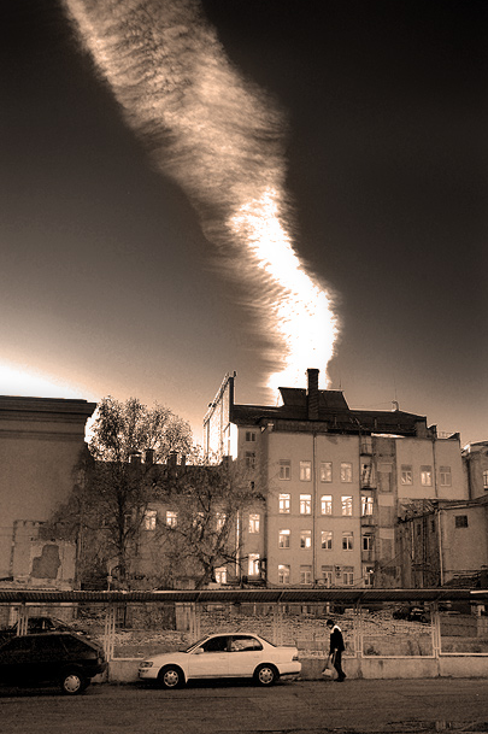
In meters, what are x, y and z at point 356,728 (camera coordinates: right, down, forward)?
(2.25, 7.25, 15.29)

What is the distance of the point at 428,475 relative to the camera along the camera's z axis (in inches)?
2642

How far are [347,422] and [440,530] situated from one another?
2130 cm

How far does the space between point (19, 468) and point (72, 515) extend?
15.6 feet

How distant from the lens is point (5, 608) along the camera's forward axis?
33.6m

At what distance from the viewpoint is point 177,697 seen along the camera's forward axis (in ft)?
66.3

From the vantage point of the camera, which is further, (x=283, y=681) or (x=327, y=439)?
(x=327, y=439)

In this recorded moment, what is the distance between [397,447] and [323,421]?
7.48 m

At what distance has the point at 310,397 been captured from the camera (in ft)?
238

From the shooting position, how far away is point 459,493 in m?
66.9

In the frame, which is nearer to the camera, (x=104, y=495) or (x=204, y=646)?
(x=204, y=646)

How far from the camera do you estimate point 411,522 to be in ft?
205

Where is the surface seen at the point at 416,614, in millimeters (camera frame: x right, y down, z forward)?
(11322, 16248, 50105)

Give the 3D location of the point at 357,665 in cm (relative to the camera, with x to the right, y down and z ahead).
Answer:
(364, 962, 2453)

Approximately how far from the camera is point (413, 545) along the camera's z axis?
6151 cm

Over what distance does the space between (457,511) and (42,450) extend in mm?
30504

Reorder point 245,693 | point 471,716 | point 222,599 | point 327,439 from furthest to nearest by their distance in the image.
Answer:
point 327,439 > point 222,599 > point 245,693 > point 471,716

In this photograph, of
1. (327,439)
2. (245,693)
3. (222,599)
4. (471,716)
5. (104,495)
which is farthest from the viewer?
(327,439)

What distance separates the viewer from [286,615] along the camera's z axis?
5326 cm

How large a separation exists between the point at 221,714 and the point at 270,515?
46.9 meters

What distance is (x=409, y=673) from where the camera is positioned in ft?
81.1

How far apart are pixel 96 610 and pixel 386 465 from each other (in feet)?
95.6

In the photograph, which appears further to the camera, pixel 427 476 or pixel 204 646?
pixel 427 476
